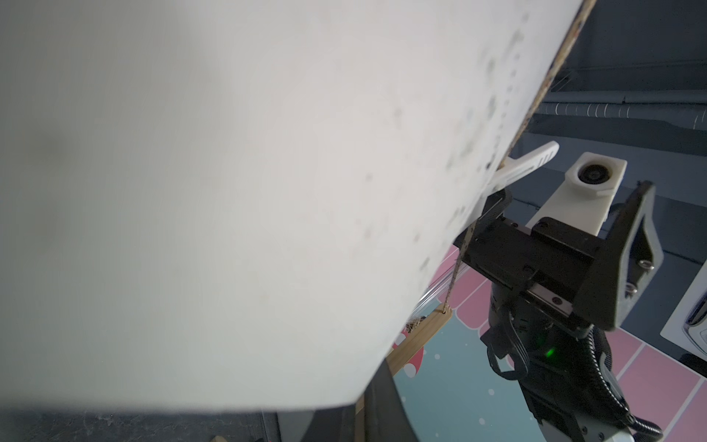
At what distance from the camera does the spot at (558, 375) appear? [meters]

Looks like 0.222 m.

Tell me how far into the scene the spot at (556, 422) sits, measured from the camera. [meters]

It's roughly 0.225 m from the lens.

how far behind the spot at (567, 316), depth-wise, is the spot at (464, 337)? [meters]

The spot at (464, 337) is 0.722 m farther back.

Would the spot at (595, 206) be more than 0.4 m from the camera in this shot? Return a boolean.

false

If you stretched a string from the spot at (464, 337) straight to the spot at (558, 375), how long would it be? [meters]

Approximately 0.750 m.

